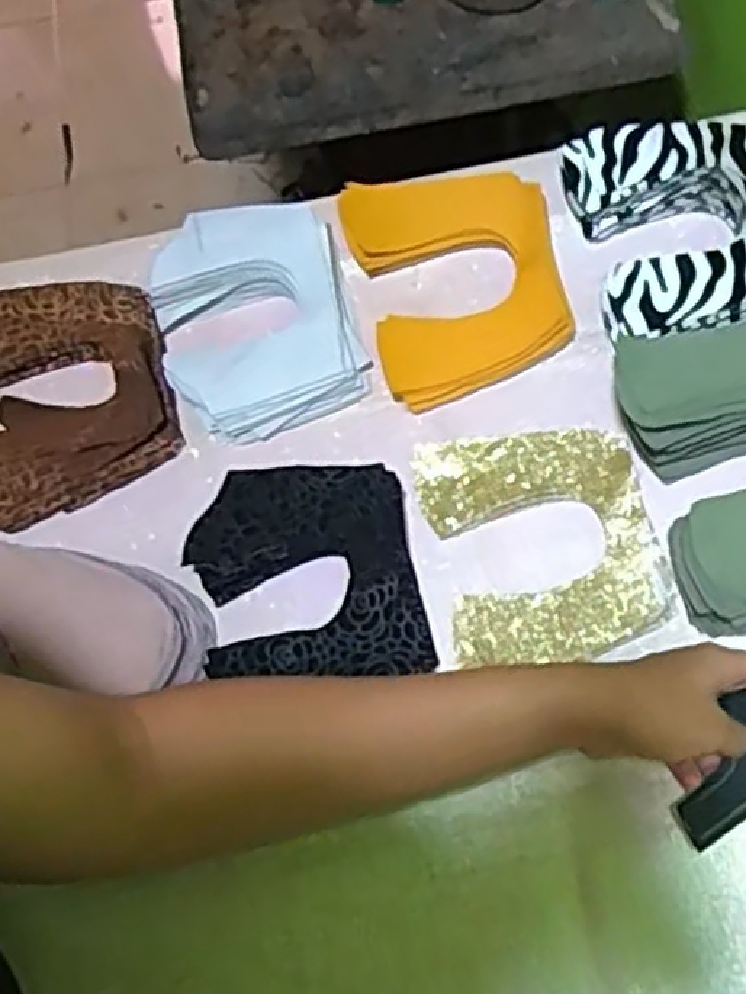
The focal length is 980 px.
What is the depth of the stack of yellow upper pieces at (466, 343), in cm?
65.0
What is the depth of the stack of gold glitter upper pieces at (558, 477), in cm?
59.1
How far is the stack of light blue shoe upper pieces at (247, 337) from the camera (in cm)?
64.7
